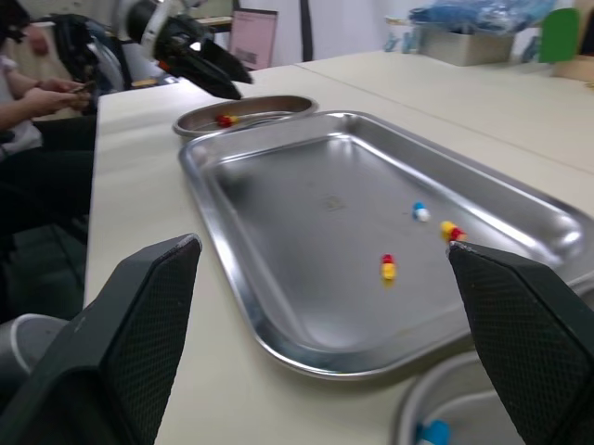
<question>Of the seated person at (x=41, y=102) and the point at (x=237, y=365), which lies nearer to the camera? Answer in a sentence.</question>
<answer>The point at (x=237, y=365) sits closer.</answer>
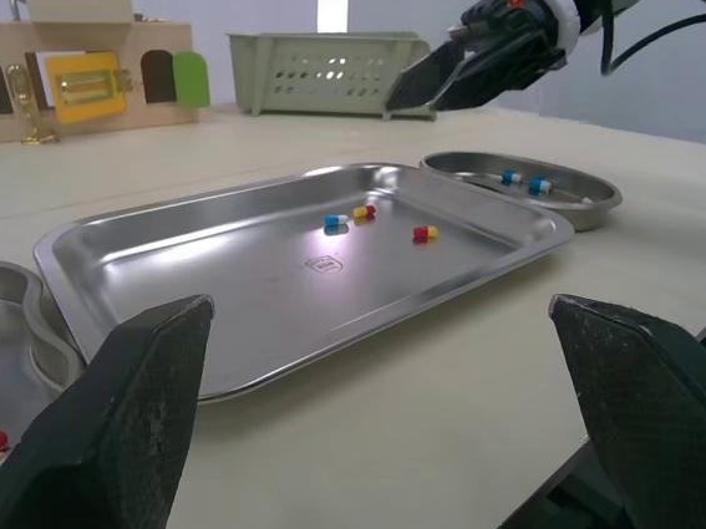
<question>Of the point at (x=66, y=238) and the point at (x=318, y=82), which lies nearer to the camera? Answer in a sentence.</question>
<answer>The point at (x=66, y=238) sits closer.</answer>
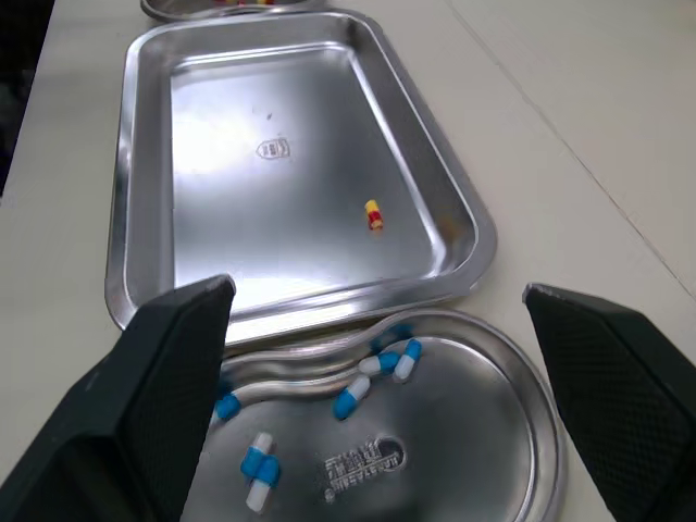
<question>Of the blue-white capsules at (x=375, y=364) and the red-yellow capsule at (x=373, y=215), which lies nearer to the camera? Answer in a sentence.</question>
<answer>The blue-white capsules sits closer.</answer>
